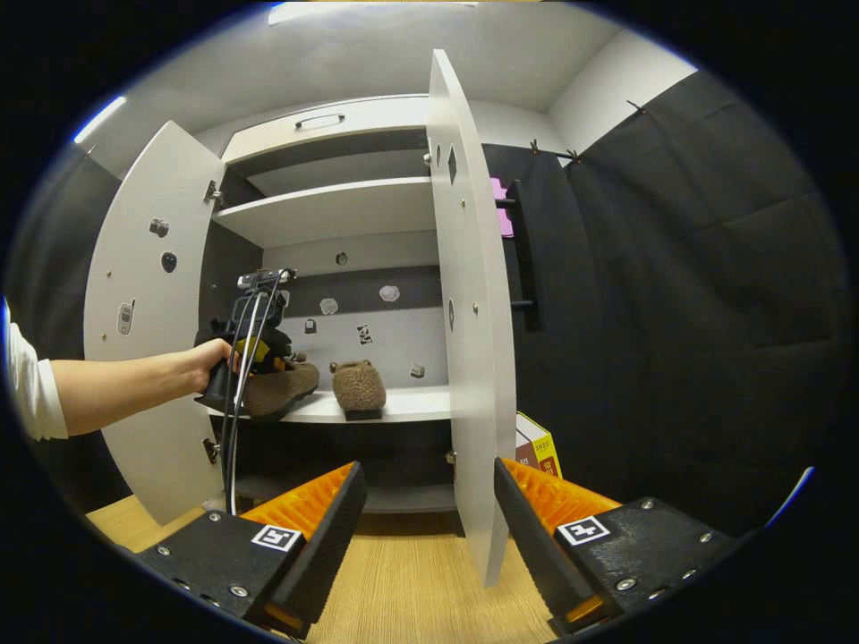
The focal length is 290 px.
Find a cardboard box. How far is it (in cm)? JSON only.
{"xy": [534, 439], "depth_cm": 42.4}
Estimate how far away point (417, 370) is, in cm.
73.0
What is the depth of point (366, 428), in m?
0.703
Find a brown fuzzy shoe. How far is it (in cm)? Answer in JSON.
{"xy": [360, 390], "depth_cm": 38.9}
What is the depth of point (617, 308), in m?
0.769
